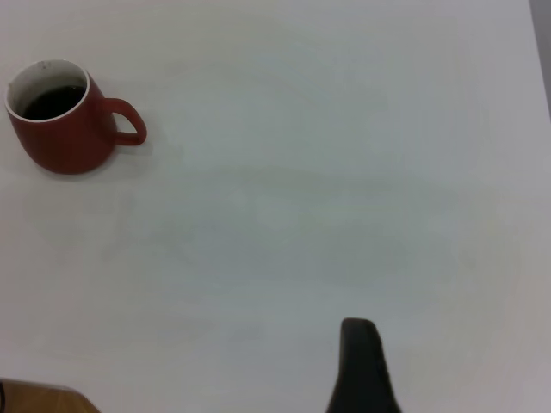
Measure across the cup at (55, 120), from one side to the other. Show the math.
Real size ≈ 9.1 cm
Opposite edges: (19, 139), (103, 95)
Size in the image = sqrt((103 - 19)^2 + (139 - 95)^2) = 95 px
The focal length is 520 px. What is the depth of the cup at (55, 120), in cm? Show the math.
Depth = focal length * real size / size in the image = 520 * 9.1 / 95 = 49.8 cm
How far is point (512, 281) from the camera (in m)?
0.514
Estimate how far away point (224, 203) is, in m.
0.547
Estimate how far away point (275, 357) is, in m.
0.472
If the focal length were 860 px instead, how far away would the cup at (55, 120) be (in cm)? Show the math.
Depth = focal length * real size / size in the image = 860 * 9.1 / 95 = 82.4 cm
